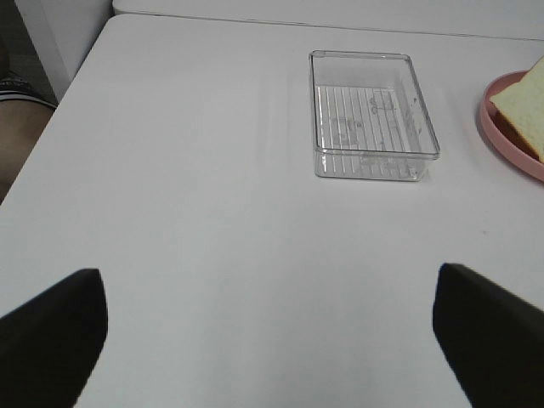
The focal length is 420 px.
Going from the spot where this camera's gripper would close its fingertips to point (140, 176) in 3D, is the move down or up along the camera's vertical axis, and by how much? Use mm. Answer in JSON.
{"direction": "up", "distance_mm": 42}

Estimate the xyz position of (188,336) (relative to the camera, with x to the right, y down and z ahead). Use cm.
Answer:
(-6.9, 12.7, 35.4)

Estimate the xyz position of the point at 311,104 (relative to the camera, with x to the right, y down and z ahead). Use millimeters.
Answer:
(54, -106, 550)

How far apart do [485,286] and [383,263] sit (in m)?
0.32

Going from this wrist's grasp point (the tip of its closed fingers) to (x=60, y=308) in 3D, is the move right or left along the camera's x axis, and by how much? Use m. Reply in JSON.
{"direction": "left", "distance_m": 0.047}

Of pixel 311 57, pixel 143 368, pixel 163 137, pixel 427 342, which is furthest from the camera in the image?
pixel 311 57

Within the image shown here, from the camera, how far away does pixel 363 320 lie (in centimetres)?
37.1

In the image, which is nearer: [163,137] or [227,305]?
[227,305]

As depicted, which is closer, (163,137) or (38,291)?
(38,291)

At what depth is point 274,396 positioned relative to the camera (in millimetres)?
326

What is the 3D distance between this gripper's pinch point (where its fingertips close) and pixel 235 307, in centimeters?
26.4

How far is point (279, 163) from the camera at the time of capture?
491 mm

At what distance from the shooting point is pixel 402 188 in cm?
47.6

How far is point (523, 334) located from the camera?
0.277 feet

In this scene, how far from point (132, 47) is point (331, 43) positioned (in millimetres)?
305

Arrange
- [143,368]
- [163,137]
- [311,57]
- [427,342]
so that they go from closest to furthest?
[143,368], [427,342], [163,137], [311,57]

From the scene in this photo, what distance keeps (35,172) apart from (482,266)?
1.558 feet

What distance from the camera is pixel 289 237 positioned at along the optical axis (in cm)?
42.4

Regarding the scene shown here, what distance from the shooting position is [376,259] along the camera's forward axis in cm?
41.3

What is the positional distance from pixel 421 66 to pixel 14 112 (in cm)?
57.3

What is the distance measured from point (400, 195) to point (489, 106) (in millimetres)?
205

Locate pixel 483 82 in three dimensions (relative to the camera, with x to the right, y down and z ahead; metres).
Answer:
(0.310, -0.150, 0.616)

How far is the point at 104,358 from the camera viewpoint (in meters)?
0.34

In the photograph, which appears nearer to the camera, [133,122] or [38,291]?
[38,291]

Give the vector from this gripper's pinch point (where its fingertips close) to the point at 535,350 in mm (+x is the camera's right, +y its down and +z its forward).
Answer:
(50, 0, -40)

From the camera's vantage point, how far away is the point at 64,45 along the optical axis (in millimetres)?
553

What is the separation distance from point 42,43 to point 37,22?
2.9 centimetres
